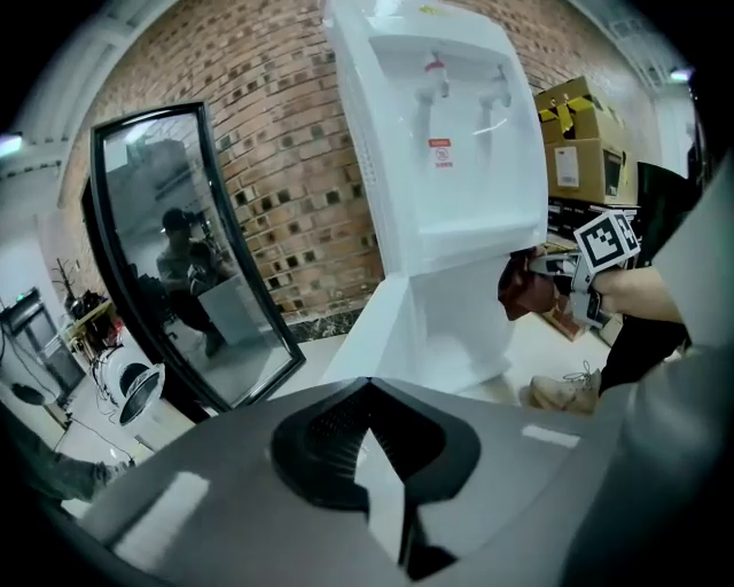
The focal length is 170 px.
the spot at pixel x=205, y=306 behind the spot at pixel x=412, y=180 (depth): 9.7 inches
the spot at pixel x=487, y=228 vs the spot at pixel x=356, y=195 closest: the spot at pixel x=487, y=228
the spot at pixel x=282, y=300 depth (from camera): 28.3 inches
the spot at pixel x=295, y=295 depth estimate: 28.0 inches
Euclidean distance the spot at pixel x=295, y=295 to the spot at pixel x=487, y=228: 27.6 inches
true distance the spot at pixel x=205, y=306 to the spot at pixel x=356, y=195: 24.4 inches
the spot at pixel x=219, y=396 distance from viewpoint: 16.0 inches
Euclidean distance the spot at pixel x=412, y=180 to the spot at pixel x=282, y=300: 27.7 inches
